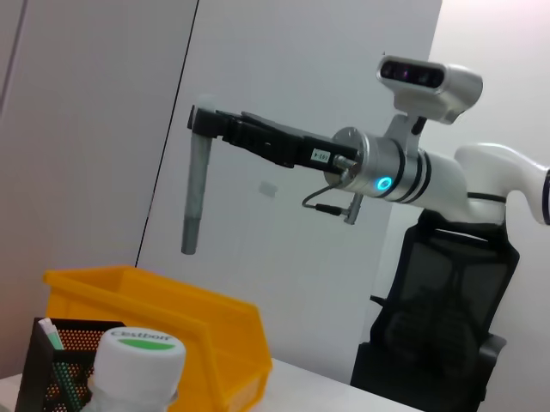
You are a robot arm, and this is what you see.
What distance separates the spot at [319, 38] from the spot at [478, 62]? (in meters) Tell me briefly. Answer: The spot at [478, 62] lies at a distance from the spot at [319, 38] of about 1.79 m.
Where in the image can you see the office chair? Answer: [430, 335]
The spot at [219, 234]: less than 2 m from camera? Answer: Yes
